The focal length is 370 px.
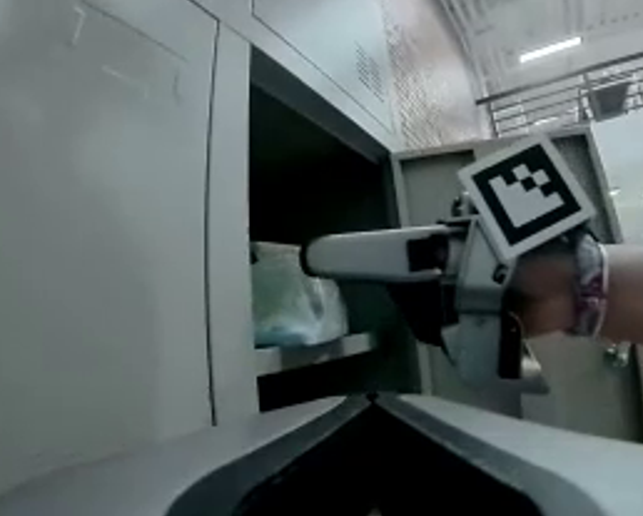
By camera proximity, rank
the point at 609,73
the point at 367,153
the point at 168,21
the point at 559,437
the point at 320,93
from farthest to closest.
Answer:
the point at 609,73, the point at 367,153, the point at 320,93, the point at 168,21, the point at 559,437

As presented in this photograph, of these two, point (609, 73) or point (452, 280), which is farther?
point (609, 73)

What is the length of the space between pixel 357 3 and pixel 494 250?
0.423 meters

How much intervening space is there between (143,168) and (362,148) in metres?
0.289

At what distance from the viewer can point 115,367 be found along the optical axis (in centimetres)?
13.8

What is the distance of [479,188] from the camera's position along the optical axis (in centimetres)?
21.3

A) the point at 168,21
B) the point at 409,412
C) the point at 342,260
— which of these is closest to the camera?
the point at 409,412

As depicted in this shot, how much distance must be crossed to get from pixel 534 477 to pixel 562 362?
1.259ft

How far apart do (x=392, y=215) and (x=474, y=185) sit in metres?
0.222

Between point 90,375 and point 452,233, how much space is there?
20.8 cm

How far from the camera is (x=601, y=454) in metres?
0.060

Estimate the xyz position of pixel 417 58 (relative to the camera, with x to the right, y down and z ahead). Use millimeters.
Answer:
(671, -1430, 2406)

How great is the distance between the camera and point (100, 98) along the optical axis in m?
0.147

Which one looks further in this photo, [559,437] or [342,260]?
[342,260]

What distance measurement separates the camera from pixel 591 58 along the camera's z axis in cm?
441.6

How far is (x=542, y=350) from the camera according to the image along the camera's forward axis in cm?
37.0

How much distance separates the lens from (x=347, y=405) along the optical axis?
103 mm

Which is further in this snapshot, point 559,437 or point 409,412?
point 409,412

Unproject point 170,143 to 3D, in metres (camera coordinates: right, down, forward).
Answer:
(-0.076, -0.056, 0.177)

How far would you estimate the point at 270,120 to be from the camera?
0.330m

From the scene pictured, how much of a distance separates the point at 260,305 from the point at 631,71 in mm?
6121

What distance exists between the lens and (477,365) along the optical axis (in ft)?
0.738

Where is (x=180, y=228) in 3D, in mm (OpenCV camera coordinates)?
(-67, -14, 176)
